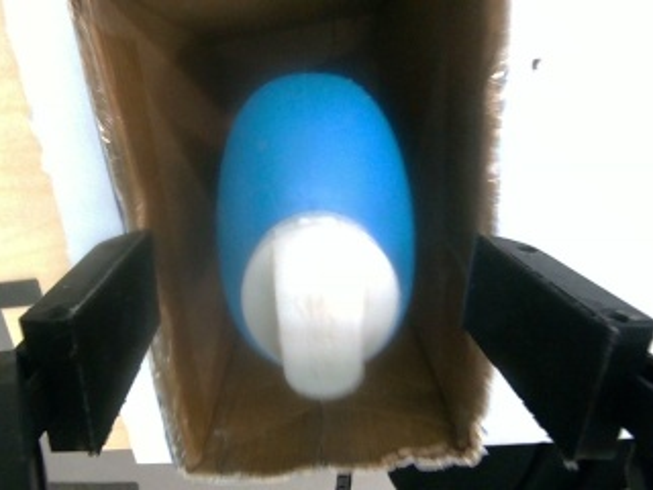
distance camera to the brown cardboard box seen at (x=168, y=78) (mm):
159
